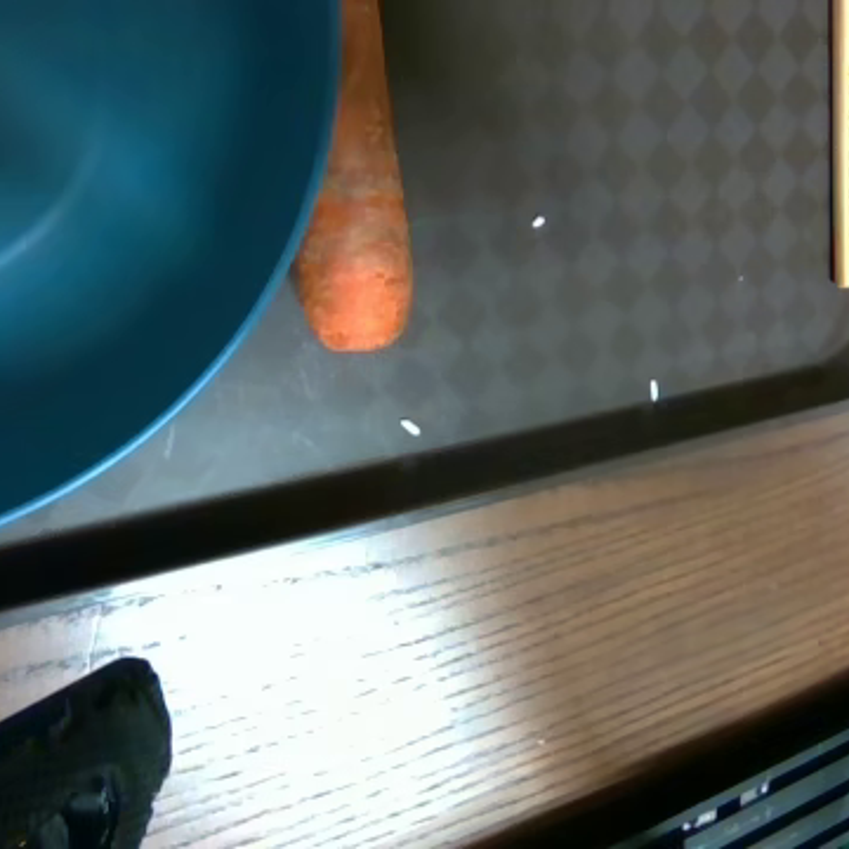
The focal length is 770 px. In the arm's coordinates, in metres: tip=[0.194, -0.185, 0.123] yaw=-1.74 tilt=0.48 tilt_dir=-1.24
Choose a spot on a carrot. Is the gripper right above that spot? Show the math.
Carrot: pixel (357, 248)
Where the gripper would land: (320, 448)
Offset right in the image ≈ 0.006 m
Offset up in the image ≈ 0.054 m
Image right, in the arm's axes = (cos(yaw), sin(yaw)) = (cos(-1.74), sin(-1.74)) = (-0.168, -0.986)
Image up, in the arm's axes = (-sin(yaw), cos(yaw)) = (0.986, -0.168)
Move = offset right × image right + offset up × image up = 0.006 × (-0.168, -0.986) + 0.054 × (0.986, -0.168) = (0.052, -0.015) m
Target = tip + move = (0.194, -0.185) + (0.052, -0.015) = (0.246, -0.200) m
Distance to move = √(0.052² + (-0.015)²) = 0.054 m
Lined up (within 0.02 m)? 0.054 ≥ 0.02, so no
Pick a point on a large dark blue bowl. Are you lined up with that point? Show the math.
Large dark blue bowl: pixel (41, 156)
Where the gripper would land: (320, 448)
Offset right in the image ≈ -0.058 m
Offset up in the image ≈ 0.073 m
Image right, in the arm's axes = (cos(yaw), sin(yaw)) = (cos(-1.74), sin(-1.74)) = (-0.168, -0.986)
Image up, in the arm's axes = (-sin(yaw), cos(yaw)) = (0.986, -0.168)
Move = offset right × image right + offset up × image up = -0.058 × (-0.168, -0.986) + 0.073 × (0.986, -0.168) = (0.082, 0.045) m
Target = tip + move = (0.194, -0.185) + (0.082, 0.045) = (0.276, -0.140) m
Distance to move = √(0.082² + 0.045²) = 0.094 m
Lined up (within 0.02 m)? 0.094 ≥ 0.02, so no
